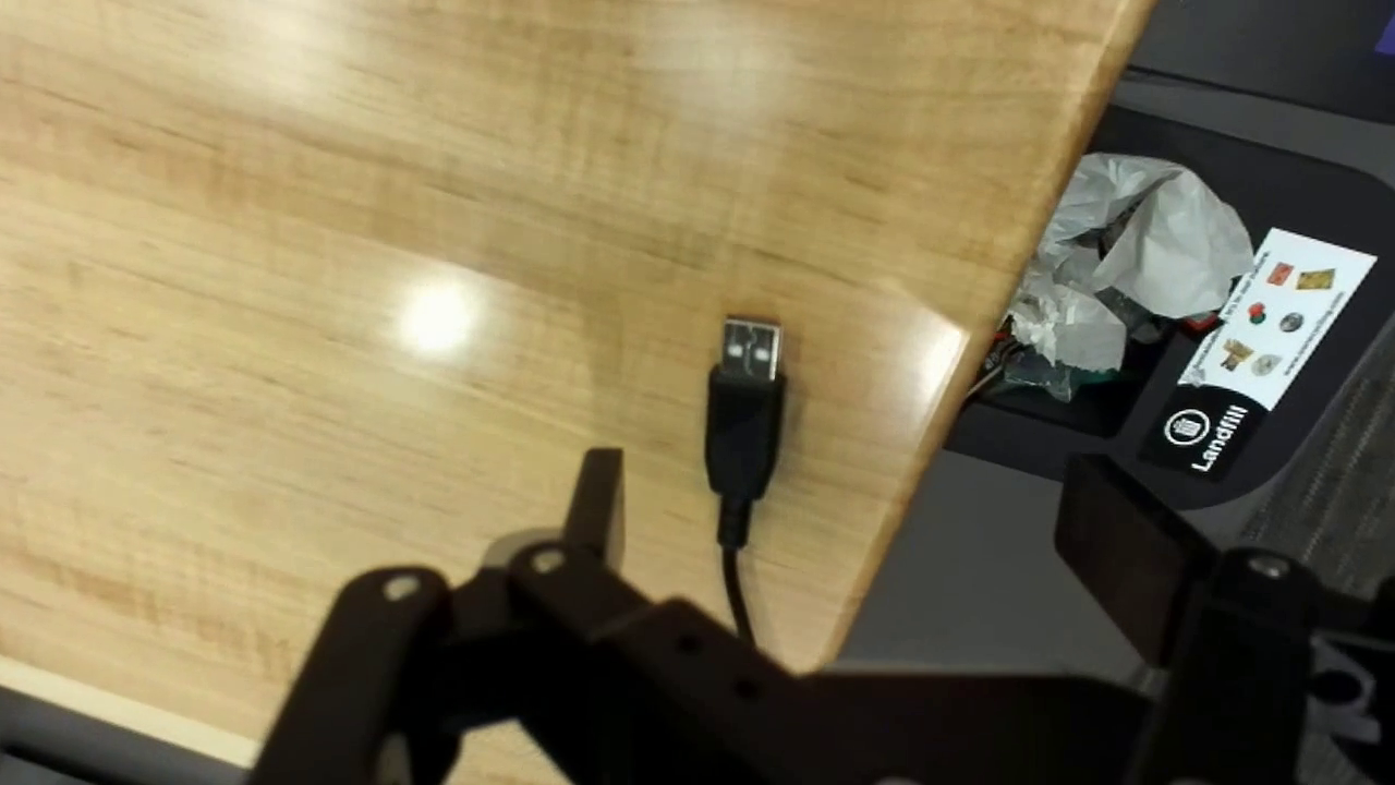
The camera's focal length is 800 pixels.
1. Compare the depth of the dark bin and the plug. Which is farther? Reply in plain English.
Checking the dark bin against the plug, the farther from the camera turns out to be the dark bin.
2. What does the plug measure across? Reply in plain English.
A grasp on the plug requires a jaw opening of about 16 mm.
3. From the camera, how far is the table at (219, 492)? Reply in plain English.
The depth of the table is 223 mm.
